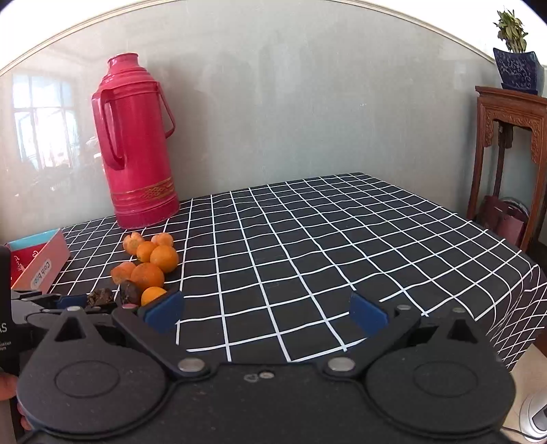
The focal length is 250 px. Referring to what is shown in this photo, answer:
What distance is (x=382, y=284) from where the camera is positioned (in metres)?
0.25

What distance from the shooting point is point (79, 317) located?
0.219 feet

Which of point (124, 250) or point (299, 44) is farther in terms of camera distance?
point (299, 44)

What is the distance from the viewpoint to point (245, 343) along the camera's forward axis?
0.663 feet

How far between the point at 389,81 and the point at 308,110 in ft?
0.96

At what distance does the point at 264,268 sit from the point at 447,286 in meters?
0.22

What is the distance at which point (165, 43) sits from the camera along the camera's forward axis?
43.9 centimetres

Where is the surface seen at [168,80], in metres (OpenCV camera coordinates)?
(-0.229, -0.351, 0.480)

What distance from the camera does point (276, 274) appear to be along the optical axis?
0.957ft

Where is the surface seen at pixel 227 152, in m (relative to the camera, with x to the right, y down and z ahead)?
(-0.094, -0.190, 0.584)

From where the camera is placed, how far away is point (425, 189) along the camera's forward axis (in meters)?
0.77

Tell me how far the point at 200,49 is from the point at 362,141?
493 mm

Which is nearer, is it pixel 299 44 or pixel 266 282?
pixel 266 282

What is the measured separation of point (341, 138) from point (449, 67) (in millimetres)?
591

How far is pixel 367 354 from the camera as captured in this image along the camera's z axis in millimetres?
59

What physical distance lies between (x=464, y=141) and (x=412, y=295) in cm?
93.6

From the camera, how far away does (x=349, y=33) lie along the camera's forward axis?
20.23 inches

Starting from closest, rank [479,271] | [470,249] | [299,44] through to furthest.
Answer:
[479,271] < [470,249] < [299,44]

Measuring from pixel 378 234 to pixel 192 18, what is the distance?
0.62 meters

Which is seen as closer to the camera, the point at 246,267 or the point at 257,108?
the point at 246,267

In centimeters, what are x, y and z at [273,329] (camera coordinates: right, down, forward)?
(0.6, 8.7, 21.6)

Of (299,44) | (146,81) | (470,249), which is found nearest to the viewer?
(470,249)

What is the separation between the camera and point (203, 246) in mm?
370
